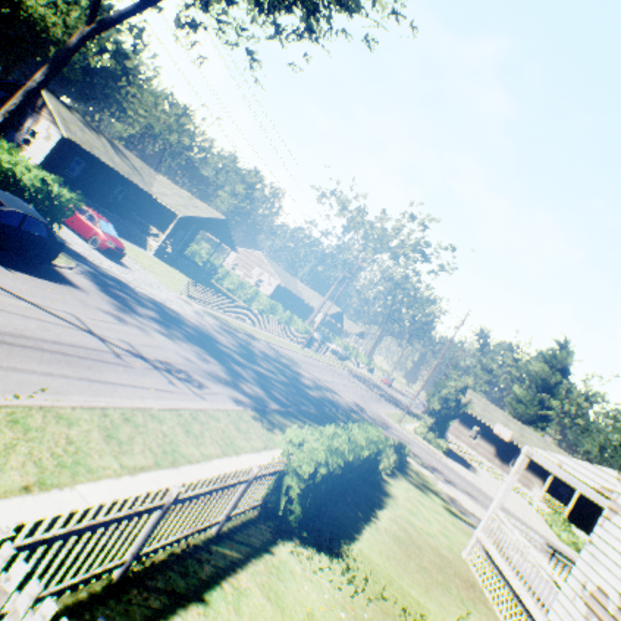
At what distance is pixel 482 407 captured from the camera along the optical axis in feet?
183

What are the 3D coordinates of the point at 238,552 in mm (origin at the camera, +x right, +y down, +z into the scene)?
(-1199, 4086, 8808)

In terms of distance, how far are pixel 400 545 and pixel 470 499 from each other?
17.1 metres

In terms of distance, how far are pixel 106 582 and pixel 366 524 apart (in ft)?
30.0

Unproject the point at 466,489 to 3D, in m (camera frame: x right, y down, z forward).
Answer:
(10.32, 11.51, 32.03)

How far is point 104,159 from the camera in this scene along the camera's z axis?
125 ft

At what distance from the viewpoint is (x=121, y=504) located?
5643 millimetres

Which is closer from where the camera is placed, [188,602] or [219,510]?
[188,602]

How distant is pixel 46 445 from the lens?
792 centimetres

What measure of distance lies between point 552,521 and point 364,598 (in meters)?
39.9

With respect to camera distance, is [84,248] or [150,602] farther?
[84,248]

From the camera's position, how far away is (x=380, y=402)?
50540mm

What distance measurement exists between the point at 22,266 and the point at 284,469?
11.5m

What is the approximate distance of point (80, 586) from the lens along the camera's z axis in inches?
239

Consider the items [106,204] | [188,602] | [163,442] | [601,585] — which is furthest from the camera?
[106,204]

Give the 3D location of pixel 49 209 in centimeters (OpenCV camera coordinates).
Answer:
(-1130, -454, 2076)

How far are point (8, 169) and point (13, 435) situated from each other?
14.9 metres

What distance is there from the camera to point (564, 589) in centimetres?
1225

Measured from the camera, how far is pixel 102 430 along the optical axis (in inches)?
369

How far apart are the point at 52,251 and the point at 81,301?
2149 millimetres

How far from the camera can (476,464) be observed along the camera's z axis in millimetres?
53014

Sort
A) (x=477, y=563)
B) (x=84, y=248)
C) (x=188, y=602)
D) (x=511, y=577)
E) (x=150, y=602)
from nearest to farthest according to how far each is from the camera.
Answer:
(x=150, y=602) < (x=188, y=602) < (x=511, y=577) < (x=477, y=563) < (x=84, y=248)

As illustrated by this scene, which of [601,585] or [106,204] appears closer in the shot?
[601,585]
